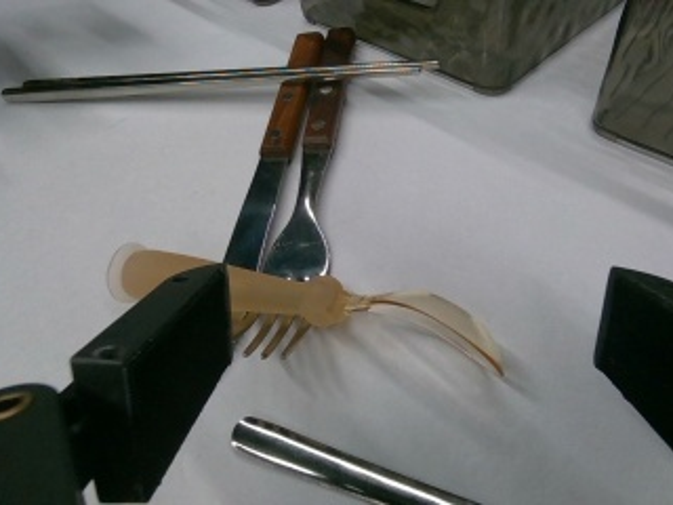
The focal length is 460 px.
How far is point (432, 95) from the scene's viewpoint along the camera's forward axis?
8.49 inches

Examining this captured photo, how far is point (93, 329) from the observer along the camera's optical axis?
0.163 metres

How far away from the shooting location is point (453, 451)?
118mm

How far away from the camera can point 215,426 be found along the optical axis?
13.3 centimetres

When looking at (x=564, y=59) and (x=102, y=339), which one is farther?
(x=564, y=59)

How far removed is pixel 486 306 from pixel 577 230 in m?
0.046

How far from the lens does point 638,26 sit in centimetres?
14.7

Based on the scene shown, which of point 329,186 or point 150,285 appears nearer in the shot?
point 150,285

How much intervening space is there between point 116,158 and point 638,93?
0.740 feet

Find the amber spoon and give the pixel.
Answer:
(238, 289)

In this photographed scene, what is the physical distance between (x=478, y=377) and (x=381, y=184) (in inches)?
3.44

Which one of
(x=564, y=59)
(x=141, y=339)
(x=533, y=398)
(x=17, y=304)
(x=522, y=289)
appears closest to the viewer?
(x=141, y=339)

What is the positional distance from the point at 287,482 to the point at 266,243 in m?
0.082

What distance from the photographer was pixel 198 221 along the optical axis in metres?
0.188

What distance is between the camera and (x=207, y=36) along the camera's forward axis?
0.967 feet

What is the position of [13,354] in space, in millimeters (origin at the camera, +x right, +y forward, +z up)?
(-109, 162, -35)

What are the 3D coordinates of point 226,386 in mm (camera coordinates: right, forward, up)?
(-33, 141, -41)

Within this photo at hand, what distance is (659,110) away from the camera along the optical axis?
0.518 ft
